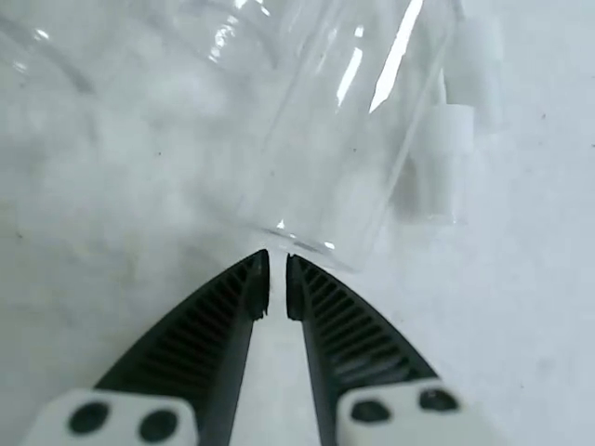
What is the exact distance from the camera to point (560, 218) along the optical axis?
7.98 inches

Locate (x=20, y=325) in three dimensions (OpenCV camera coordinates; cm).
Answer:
(-8.6, 3.1, 12.6)

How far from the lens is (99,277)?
13.3cm

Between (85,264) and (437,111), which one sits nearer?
(85,264)

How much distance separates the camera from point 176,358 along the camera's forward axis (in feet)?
0.30

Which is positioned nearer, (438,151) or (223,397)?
(223,397)

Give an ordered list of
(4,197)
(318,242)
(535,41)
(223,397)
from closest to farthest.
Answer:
(223,397), (4,197), (318,242), (535,41)

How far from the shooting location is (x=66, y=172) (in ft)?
0.44

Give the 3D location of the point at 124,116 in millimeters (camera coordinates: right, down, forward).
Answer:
(-61, -36, 141)

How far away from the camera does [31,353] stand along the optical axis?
0.414 feet

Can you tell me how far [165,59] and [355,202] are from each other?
0.09 meters

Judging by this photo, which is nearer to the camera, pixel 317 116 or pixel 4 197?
pixel 4 197

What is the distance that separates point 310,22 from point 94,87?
84 millimetres

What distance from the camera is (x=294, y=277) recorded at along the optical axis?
0.409 feet

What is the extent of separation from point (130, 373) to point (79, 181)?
74mm

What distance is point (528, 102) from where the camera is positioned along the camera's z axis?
195 mm

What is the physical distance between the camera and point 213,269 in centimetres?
14.5

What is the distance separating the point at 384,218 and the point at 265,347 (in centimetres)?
7.0

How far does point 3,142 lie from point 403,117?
5.62 inches

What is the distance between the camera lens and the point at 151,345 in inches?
3.78

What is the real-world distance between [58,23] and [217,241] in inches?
3.47

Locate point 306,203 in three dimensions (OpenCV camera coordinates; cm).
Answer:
(0.0, -0.7, 15.9)

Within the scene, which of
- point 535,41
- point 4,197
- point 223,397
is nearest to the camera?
point 223,397
